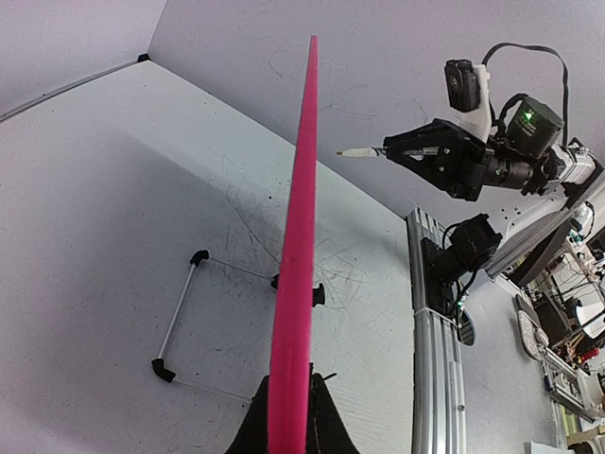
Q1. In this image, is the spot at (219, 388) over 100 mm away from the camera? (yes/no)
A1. Yes.

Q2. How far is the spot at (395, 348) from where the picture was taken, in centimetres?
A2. About 43.3 cm.

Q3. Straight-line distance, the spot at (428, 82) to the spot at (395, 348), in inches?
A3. Approximately 19.8 in.

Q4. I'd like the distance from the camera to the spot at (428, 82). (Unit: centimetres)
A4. It's 57.2 cm away.

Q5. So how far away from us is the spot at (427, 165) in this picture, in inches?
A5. 13.1 in.

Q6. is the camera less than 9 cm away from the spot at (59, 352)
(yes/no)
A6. No.

